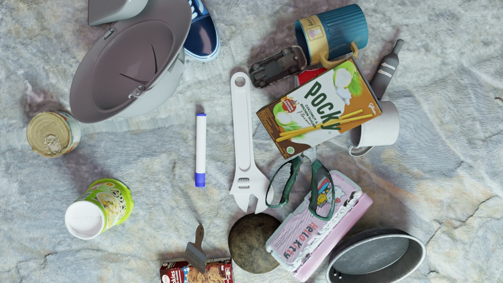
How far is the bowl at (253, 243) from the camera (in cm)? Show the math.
Edge pixels: (257, 213), (256, 273)
Real size across the view ≈ 11.7 cm
Size in pixels = sqrt((257 - 256)^2 + (273 - 213)^2) = 60 px
Focal length ≈ 360 px
Distance = focal length * real size / size in pixels = 360 * 11.7 / 60 = 70.2 cm
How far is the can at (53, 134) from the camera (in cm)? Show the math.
Edge pixels: (26, 134), (81, 134)
Real size across the view ≈ 10.4 cm
Size in pixels = 81 - 26 = 55 px
Distance = focal length * real size / size in pixels = 360 * 10.4 / 55 = 68.1 cm
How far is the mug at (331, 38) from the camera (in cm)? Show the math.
Edge pixels: (298, 44), (366, 22)
Real size across the view ≈ 12.5 cm
Size in pixels = sqrt((366 - 298)^2 + (44 - 22)^2) = 71 px
Distance = focal length * real size / size in pixels = 360 * 12.5 / 71 = 63.4 cm
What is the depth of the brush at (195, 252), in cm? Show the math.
Edge pixels: (199, 224), (204, 273)
Real size across the view ≈ 8.9 cm
Size in pixels = sqrt((204 - 199)^2 + (273 - 224)^2) = 49 px
Distance = focal length * real size / size in pixels = 360 * 8.9 / 49 = 65.4 cm
